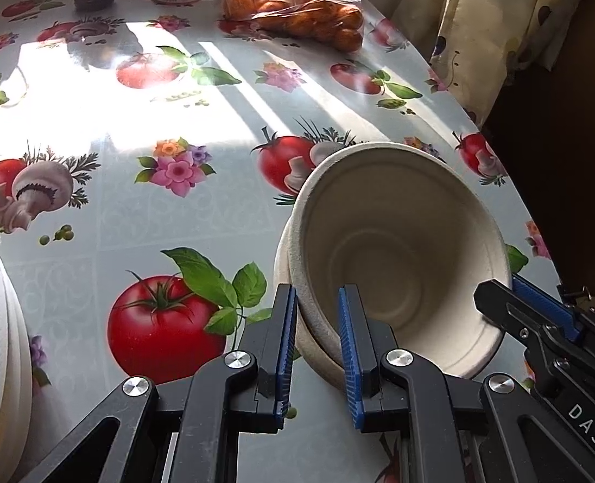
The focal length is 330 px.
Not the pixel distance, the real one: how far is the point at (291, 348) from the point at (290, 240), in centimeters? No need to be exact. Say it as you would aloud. five centimetres
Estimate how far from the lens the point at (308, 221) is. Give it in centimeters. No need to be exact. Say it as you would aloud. sixteen centimetres
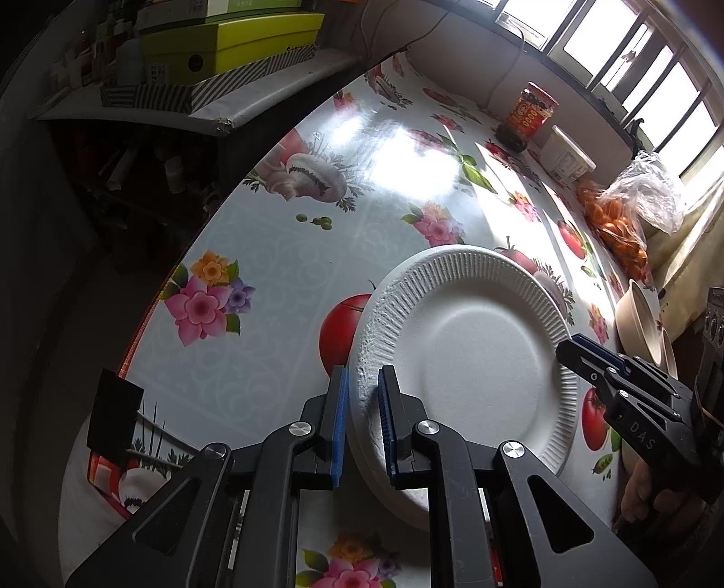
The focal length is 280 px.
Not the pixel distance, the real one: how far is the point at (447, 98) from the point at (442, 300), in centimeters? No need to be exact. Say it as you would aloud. fifty centimetres
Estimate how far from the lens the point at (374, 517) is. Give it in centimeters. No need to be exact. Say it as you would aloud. twelve centimetres
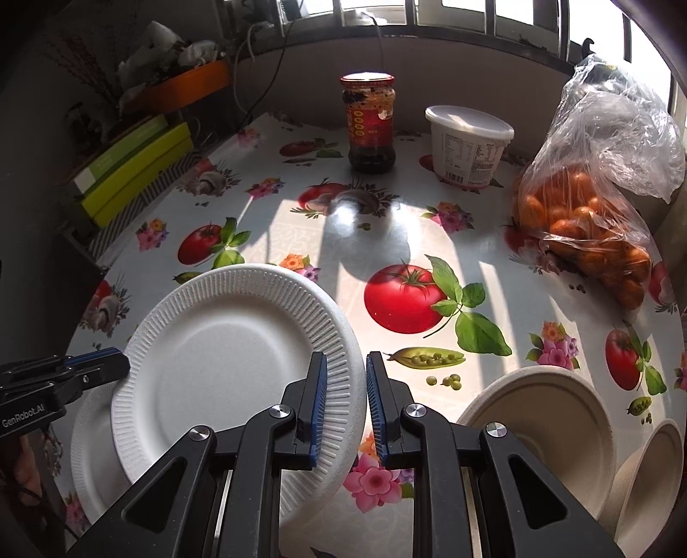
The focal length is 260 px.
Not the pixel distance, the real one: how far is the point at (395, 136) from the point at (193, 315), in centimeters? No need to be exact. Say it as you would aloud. forty-three centimetres
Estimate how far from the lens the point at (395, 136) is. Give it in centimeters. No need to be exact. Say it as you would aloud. forty-one centimetres
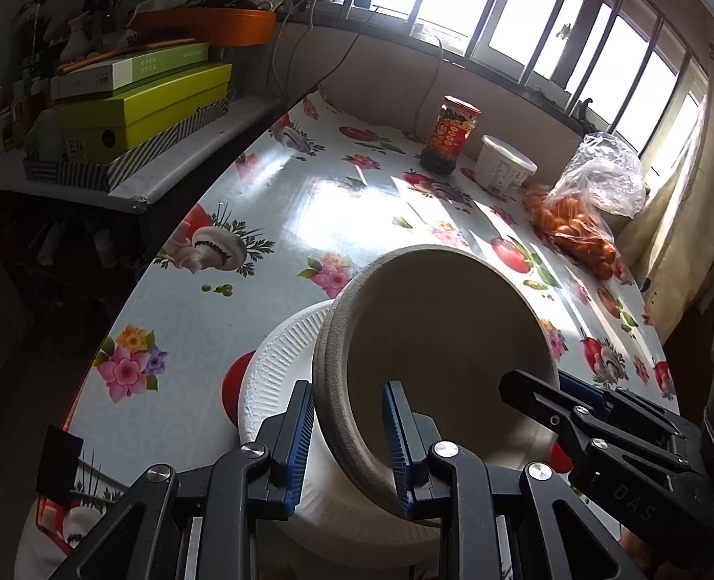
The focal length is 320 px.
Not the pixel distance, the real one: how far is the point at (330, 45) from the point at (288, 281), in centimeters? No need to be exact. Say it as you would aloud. fifty-nine centimetres
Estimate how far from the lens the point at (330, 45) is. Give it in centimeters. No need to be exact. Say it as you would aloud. fifty-two centimetres
